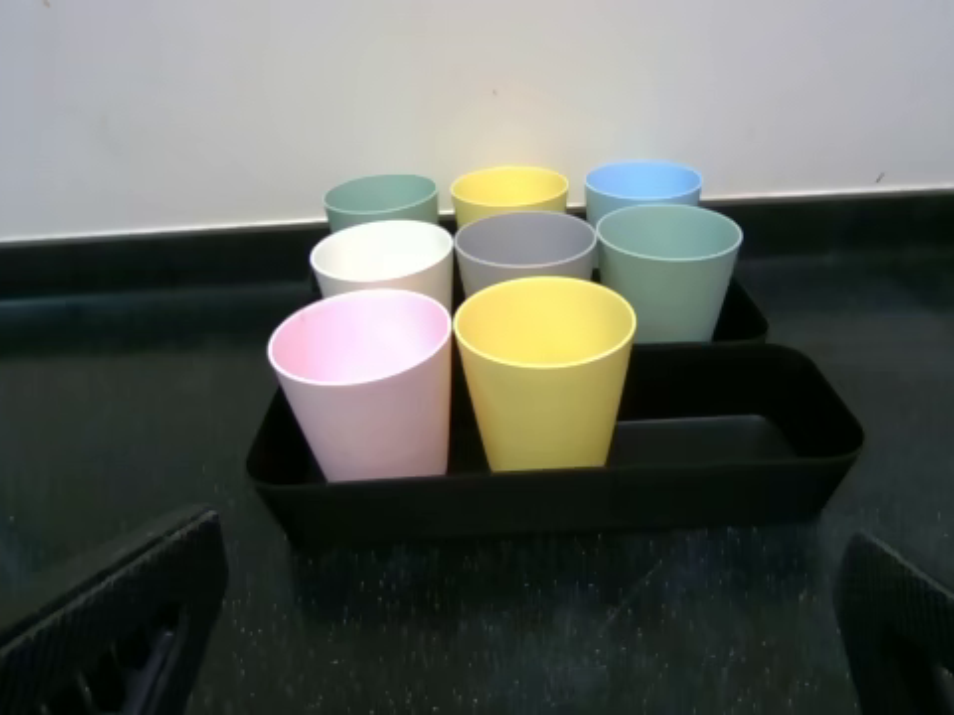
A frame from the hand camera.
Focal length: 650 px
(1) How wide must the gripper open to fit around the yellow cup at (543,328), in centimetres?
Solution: About 6.5cm
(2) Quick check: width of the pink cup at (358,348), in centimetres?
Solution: About 6.9cm
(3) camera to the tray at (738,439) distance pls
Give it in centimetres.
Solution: About 33.9cm
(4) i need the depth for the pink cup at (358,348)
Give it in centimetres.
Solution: About 31.2cm
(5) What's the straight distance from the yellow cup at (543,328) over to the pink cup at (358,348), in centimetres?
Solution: About 9.0cm
